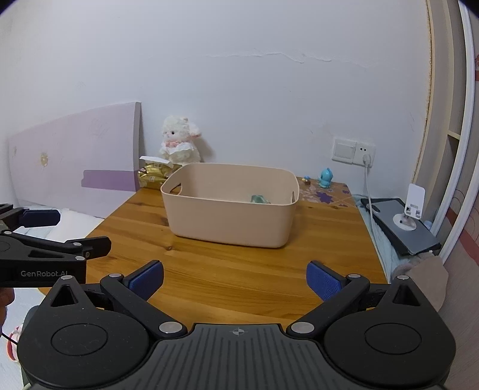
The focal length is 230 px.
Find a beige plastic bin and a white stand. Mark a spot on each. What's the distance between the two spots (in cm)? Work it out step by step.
Beige plastic bin: at (230, 207), depth ~ 41.2 cm
White stand: at (404, 222), depth ~ 60.7 cm
Difference across the image ~ 58.2 cm
Depth difference = 60.7 - 41.2 = 19.5 cm
Straight-line distance = sqrt(difference across the image**2 + depth difference**2) = sqrt(58.2**2 + 19.5**2) = 61.4 cm
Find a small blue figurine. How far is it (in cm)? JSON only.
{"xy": [325, 178], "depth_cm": 72.6}
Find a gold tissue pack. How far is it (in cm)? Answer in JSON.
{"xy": [154, 175], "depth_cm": 69.4}
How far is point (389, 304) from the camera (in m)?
0.062
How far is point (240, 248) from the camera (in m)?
0.473
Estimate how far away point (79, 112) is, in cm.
81.3
